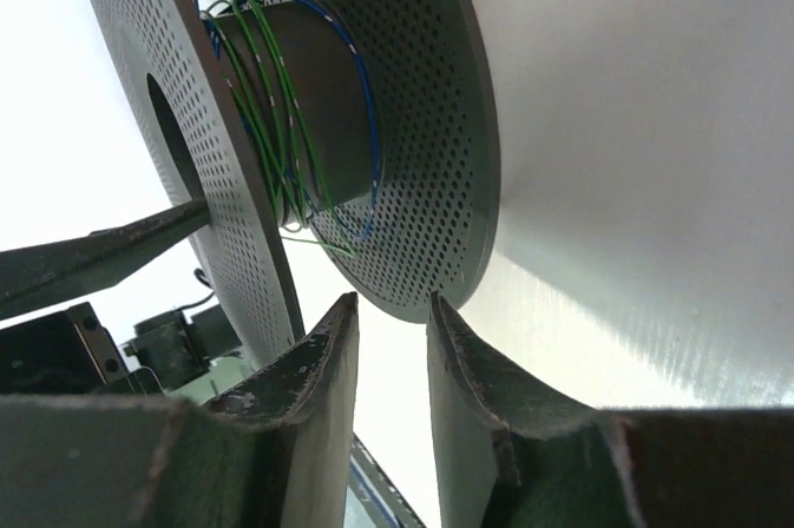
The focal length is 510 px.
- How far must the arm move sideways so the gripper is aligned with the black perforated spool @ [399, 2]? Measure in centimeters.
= right: 0.2
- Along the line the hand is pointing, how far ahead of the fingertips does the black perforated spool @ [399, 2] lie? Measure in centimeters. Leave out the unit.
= 6.5
